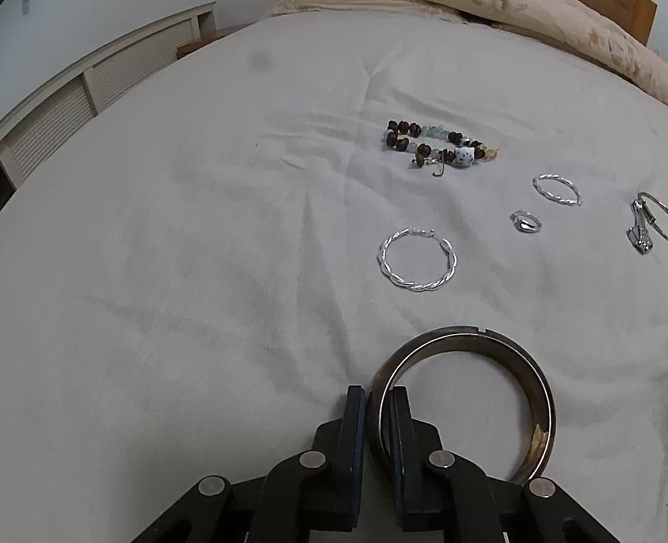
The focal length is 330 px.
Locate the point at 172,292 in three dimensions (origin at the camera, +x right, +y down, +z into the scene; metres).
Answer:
(-0.086, 0.009, 0.158)

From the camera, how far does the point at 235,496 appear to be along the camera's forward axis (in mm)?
59

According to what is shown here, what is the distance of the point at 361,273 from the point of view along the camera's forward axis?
15.5 cm

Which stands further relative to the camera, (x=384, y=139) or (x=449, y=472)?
(x=384, y=139)

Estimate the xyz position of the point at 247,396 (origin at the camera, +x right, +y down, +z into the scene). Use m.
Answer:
(-0.036, 0.049, 0.122)

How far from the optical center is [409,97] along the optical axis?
293 mm

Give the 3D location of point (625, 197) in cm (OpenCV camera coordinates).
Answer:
(25.1, -7.7, 19.6)

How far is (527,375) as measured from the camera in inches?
4.42

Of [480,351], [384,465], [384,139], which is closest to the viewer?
[384,465]

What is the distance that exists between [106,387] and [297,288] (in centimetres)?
11.3

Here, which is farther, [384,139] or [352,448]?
[384,139]

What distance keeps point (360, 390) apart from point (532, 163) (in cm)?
22.4

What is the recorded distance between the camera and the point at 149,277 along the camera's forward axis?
16.7 cm

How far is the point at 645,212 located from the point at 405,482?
0.998ft

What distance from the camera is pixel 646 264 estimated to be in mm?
149

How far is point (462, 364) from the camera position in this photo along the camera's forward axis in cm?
12.2

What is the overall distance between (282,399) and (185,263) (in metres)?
0.10

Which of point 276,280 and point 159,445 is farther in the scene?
point 276,280

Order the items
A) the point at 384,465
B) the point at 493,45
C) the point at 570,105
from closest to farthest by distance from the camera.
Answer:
the point at 384,465, the point at 570,105, the point at 493,45

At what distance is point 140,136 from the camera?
12.07 inches

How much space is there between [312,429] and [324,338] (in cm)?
3.9

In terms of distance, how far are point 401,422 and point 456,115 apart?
0.28 metres

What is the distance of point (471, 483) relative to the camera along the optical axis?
0.06 meters
